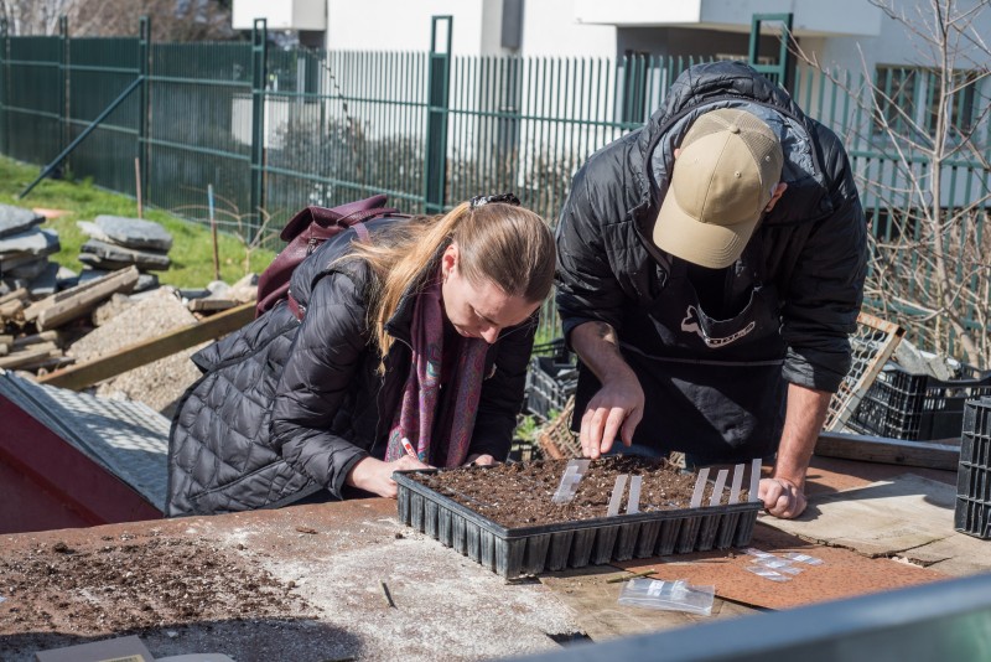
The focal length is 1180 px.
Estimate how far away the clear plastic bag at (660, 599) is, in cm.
227.9
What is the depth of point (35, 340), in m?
8.523
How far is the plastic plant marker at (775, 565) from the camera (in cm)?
253.1
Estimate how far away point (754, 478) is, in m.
2.789
